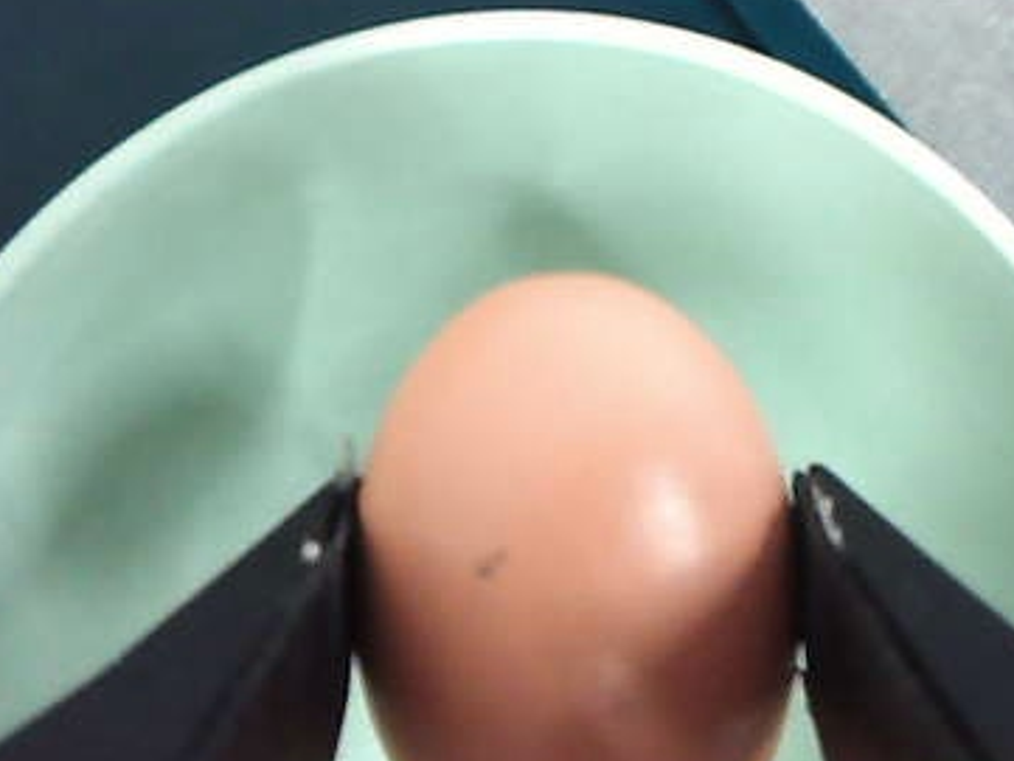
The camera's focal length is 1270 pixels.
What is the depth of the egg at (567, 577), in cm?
11.2
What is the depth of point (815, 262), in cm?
16.0
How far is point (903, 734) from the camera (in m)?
0.091
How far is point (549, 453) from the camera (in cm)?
11.0
